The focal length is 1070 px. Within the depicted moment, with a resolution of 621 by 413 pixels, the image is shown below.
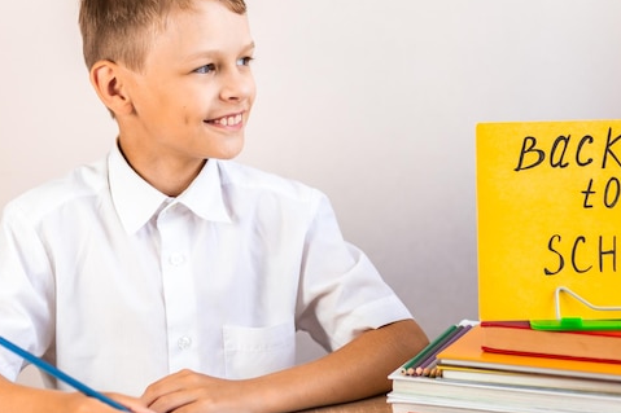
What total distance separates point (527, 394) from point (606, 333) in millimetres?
96

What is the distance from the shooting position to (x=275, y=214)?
4.67 feet

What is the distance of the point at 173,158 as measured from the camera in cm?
136

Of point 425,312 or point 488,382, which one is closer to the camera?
point 488,382

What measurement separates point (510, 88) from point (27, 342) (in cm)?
83

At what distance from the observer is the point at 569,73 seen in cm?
167

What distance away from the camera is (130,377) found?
1.36m

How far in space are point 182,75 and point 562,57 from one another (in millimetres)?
680

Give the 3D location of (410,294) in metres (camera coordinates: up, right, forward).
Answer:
(-0.14, 0.16, 1.73)

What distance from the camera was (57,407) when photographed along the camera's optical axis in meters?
1.05

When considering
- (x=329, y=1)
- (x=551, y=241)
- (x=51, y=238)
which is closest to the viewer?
(x=551, y=241)

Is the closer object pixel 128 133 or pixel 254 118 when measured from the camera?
pixel 128 133

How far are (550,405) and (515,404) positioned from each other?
3cm

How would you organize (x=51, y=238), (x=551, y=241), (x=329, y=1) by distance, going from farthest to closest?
(x=329, y=1) → (x=51, y=238) → (x=551, y=241)

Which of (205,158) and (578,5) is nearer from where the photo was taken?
(205,158)

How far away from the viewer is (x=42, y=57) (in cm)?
161

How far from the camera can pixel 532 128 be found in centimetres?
104

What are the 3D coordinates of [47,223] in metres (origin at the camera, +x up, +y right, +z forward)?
(-0.02, -0.33, 1.35)

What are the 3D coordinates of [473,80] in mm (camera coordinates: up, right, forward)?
(198, 257, 1675)

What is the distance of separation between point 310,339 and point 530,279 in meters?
0.76

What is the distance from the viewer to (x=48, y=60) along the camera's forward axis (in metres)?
1.61

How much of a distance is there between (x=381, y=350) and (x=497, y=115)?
0.57m

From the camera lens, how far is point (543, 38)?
166cm
